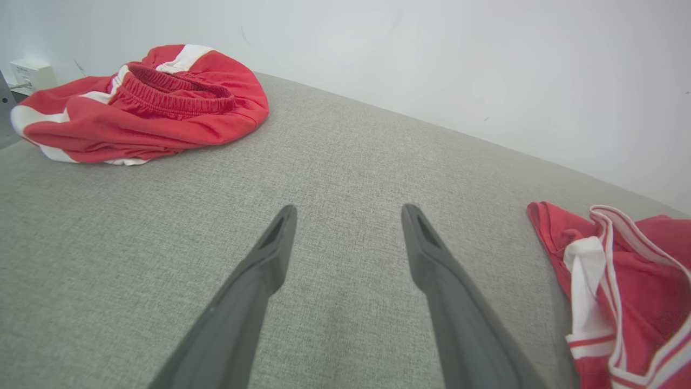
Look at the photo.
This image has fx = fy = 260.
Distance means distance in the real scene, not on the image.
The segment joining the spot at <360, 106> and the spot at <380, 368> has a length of 37 cm.
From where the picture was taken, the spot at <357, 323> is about 17 cm away.
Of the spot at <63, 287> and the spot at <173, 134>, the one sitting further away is the spot at <173, 134>.
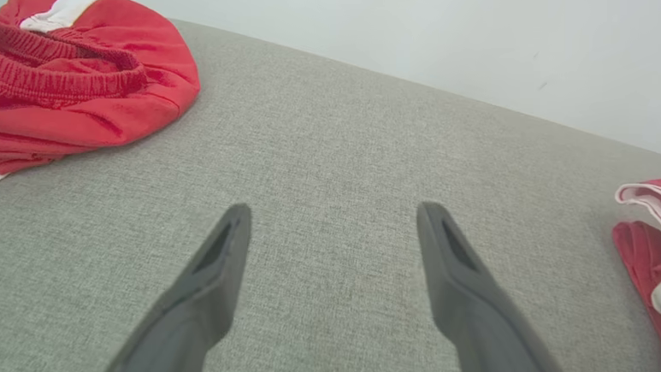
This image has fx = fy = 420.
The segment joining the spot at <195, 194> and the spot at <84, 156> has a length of 7 cm.
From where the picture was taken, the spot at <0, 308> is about 17 cm away.
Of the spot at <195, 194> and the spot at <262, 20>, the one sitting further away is the spot at <262, 20>.
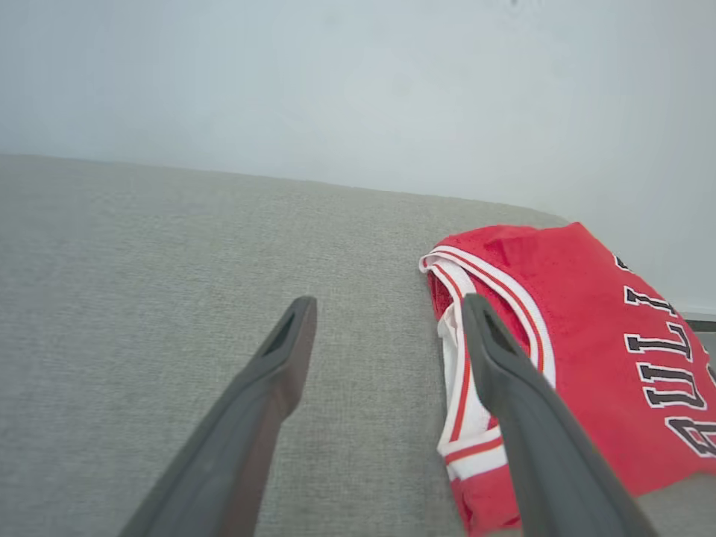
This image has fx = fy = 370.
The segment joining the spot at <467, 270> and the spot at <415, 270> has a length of 5 cm.
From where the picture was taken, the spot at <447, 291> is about 24 cm away.
